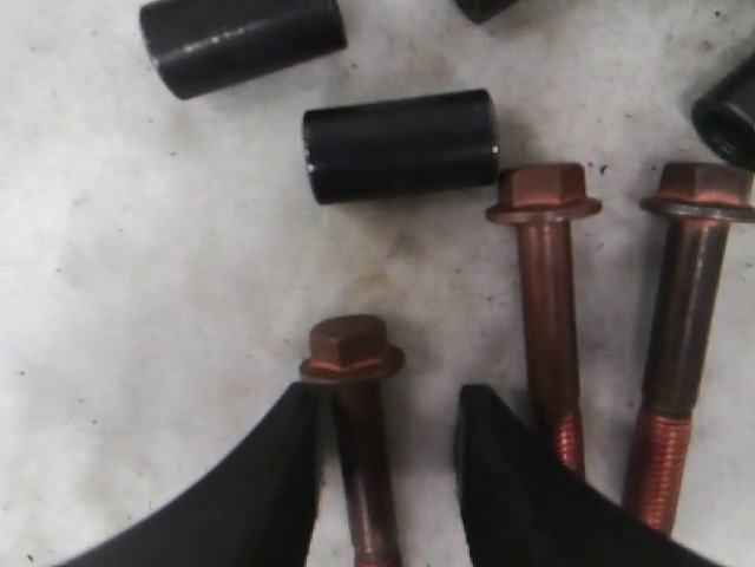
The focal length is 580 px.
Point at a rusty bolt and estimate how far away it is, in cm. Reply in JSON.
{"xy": [703, 197], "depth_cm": 10.0}
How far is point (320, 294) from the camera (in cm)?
12.0
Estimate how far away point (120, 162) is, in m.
0.12
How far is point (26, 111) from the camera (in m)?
0.12
